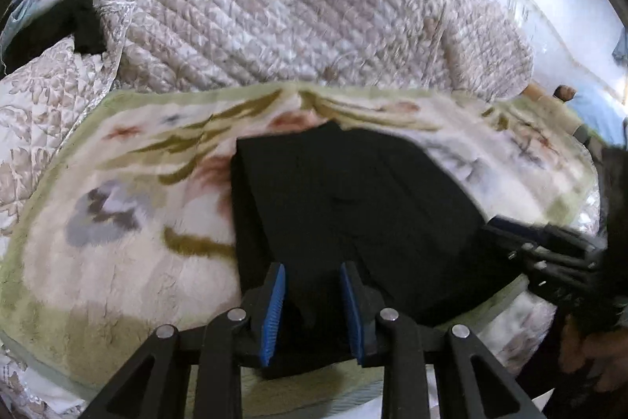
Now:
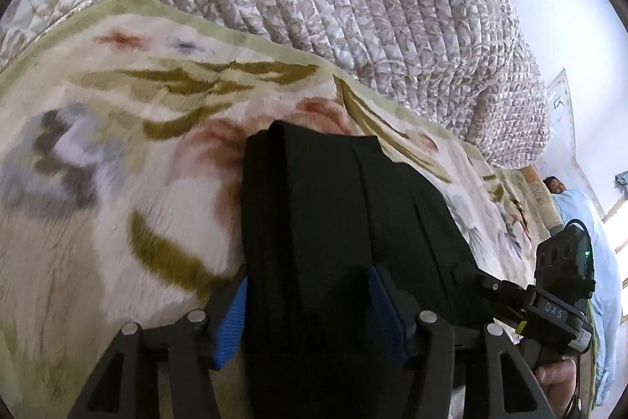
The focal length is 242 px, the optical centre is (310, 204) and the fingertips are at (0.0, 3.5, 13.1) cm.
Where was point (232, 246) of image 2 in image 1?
[230, 226]
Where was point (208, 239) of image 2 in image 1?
[214, 226]
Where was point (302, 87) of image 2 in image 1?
[270, 110]
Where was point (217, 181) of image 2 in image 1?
[216, 194]
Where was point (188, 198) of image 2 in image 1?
[198, 209]
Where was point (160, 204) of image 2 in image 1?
[181, 218]
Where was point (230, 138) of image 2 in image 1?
[222, 166]
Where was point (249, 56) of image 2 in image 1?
[223, 106]
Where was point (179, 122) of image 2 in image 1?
[183, 169]
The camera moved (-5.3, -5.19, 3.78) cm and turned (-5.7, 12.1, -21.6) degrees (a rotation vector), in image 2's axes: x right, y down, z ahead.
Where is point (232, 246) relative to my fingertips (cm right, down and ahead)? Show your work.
In image 1: (230, 226)
Lens distortion: small
Corrected for the turn = (230, 226) rotated by (5.7, -12.1, 21.6) degrees = (171, 159)
Shift in y = 159 - 246 = -87 px
Pixels from centre = 159 - 204 = -45 px
Depth = (focal length * move down - pixels from centre * move ahead) / shift = (242 * (-5.19) - (-45) * 3.78) / (-87) = (-1255.98 - (-170.1)) / (-87) = -1085.88 / (-87) = 12.5 cm
Right of the camera: about -4.2 cm
Down from the camera: about 2.2 cm
From the fingertips = (right, down, depth) - fingertips = (-4.2, 2.2, 12.5) - (0.0, 3.5, 13.1) = (-4.2, -1.3, -0.6) cm
Between the fingers? maybe
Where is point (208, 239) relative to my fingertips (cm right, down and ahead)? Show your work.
In image 1: (214, 226)
Lens distortion: small
Corrected for the turn = (214, 226) rotated by (5.7, -12.1, 21.6) degrees = (152, 152)
Shift in y = 152 - 239 = -87 px
Pixels from centre = 152 - 204 = -52 px
Depth = (focal length * move down - pixels from centre * move ahead) / shift = (242 * (-5.19) - (-52) * 3.78) / (-87) = (-1255.98 - (-196.56)) / (-87) = -1059.42 / (-87) = 12.2 cm
Right of the camera: about -5.5 cm
Down from the camera: about 1.9 cm
From the fingertips = (right, down, depth) - fingertips = (-5.5, 1.9, 12.2) - (0.0, 3.5, 13.1) = (-5.5, -1.6, -0.9) cm
Between the fingers? no
